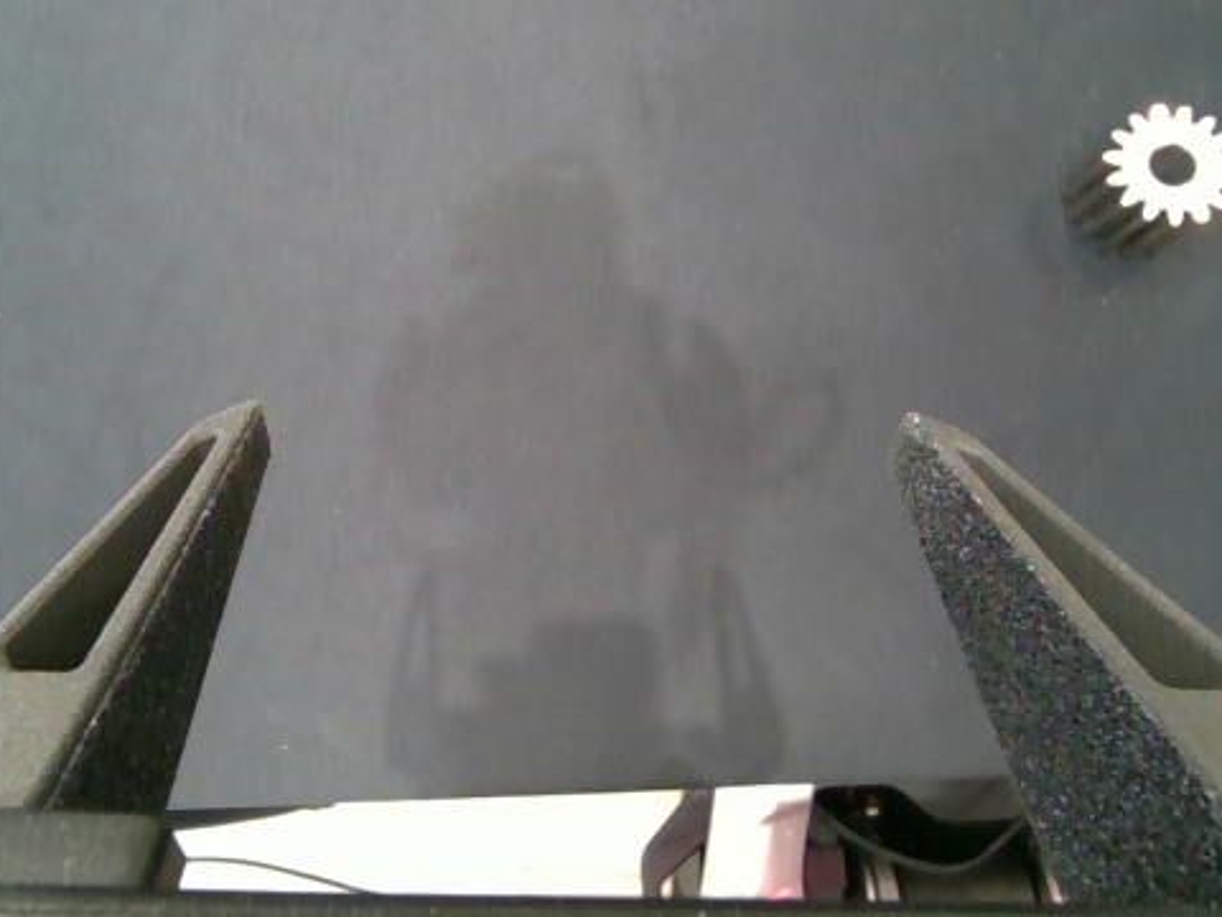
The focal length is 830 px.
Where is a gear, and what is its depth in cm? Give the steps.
Pixel: (1159, 179)
Edge pixels: (1115, 147), (1204, 223)
Apparent size = √((1204 - 1115)² + (223 - 147)²) = 117 px
Physical size ≈ 3.7 cm
Depth = focal length · physical size / apparent size = 830 · 3.7 / 117 = 26.2 cm
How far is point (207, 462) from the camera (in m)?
0.105
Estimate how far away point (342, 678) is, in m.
0.291
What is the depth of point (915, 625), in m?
0.278
